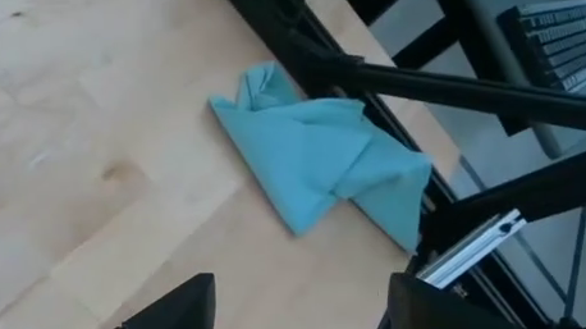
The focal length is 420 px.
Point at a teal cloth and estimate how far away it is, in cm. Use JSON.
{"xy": [323, 159], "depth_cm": 36.0}
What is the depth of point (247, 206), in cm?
35.6
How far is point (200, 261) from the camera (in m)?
0.32
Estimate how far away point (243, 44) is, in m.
0.42
